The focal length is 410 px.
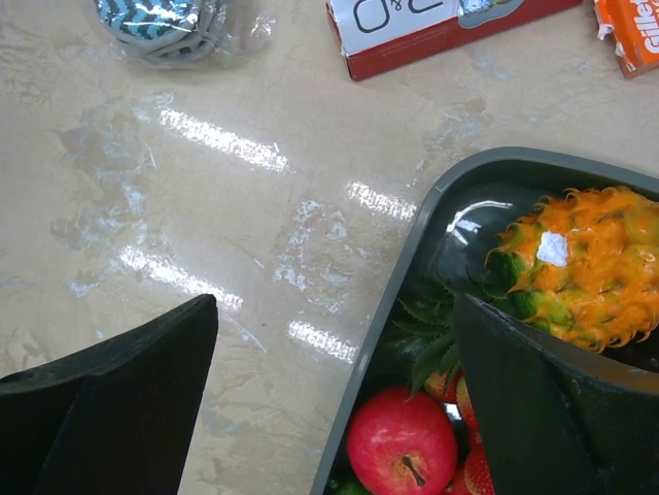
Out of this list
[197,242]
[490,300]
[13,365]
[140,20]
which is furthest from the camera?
[13,365]

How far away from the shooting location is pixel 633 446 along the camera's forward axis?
0.193ft

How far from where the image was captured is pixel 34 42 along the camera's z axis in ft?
1.21

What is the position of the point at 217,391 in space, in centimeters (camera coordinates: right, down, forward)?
(-10.6, 12.1, 35.6)

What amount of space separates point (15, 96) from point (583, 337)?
50.3 cm

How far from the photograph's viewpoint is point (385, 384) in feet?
1.05

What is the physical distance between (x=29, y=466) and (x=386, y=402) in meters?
0.25

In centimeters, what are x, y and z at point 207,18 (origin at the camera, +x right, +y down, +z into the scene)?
(-9.7, -17.6, 29.9)

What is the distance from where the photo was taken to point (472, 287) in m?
0.27

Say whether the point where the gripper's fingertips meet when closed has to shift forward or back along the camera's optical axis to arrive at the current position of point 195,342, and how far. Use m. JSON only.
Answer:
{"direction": "back", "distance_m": 0.023}

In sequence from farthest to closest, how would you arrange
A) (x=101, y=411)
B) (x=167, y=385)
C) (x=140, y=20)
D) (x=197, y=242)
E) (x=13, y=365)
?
1. (x=13, y=365)
2. (x=197, y=242)
3. (x=140, y=20)
4. (x=167, y=385)
5. (x=101, y=411)

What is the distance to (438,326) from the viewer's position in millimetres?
265

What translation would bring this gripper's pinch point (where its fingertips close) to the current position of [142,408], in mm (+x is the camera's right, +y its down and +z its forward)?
(-44, 18, -57)

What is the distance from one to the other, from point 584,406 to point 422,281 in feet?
0.81

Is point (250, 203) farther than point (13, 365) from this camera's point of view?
No

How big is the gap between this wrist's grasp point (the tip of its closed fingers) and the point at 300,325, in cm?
20.2

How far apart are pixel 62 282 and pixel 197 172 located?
166 millimetres

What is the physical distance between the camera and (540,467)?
0.281 feet

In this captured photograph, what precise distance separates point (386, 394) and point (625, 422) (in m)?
0.24

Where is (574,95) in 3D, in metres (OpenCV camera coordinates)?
(0.183, -0.123, 0.310)

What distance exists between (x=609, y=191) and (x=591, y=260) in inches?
1.91

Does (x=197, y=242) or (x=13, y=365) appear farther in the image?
(x=13, y=365)

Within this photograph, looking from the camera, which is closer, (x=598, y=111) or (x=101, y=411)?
(x=101, y=411)

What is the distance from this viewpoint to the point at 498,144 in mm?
319

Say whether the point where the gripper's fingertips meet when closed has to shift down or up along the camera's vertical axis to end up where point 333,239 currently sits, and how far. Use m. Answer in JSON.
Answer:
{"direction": "up", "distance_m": 0.030}

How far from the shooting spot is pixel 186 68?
13.70 inches

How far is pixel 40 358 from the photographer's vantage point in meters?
0.38
